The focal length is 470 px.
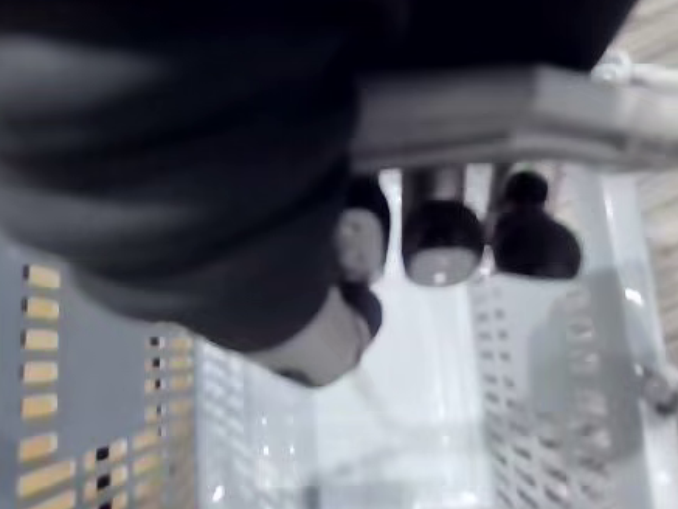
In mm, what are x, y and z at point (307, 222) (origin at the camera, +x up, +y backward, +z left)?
(4, -65, 4)

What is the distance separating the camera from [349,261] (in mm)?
98

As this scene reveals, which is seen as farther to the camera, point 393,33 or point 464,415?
point 464,415

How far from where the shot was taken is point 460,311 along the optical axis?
0.341 metres

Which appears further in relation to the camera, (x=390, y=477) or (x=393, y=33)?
(x=390, y=477)

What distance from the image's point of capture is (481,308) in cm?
31.4

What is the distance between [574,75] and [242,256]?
0.053 m

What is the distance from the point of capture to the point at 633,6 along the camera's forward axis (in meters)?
0.063

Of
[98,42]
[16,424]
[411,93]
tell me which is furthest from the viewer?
[16,424]

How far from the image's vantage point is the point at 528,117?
2.61 inches

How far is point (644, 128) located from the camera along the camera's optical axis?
0.222 ft

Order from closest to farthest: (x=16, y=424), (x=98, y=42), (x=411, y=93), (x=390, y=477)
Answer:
(x=98, y=42) → (x=411, y=93) → (x=16, y=424) → (x=390, y=477)

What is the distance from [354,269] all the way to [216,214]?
0.159 feet

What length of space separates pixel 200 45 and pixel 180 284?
31 millimetres

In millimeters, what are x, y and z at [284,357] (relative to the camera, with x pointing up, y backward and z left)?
(-20, -88, 10)

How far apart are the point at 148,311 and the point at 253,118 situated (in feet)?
0.109

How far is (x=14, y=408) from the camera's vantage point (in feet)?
0.578

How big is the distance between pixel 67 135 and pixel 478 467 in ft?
1.095

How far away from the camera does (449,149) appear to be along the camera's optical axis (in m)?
0.071

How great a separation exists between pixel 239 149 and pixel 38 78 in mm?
19

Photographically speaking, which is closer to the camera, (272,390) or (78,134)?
(78,134)

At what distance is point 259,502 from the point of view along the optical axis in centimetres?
32.1

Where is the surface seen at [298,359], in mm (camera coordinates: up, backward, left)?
(-20, -90, 8)
